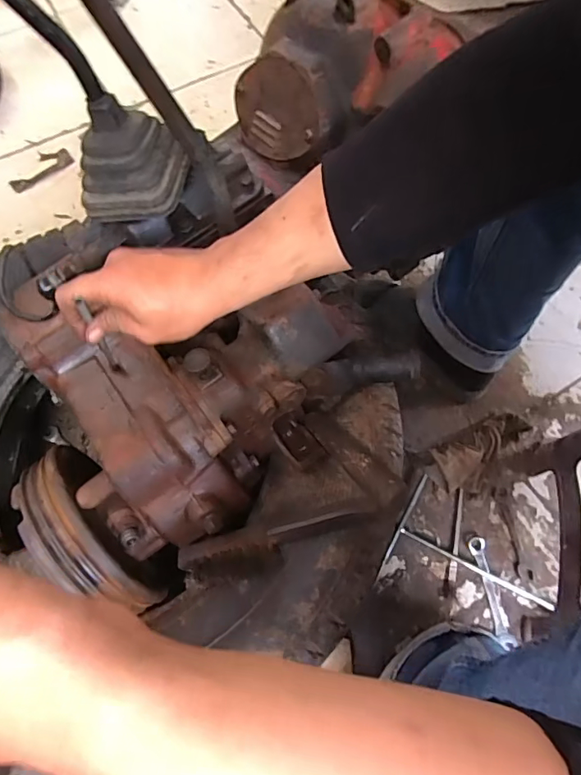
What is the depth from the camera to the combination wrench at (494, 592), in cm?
69.7
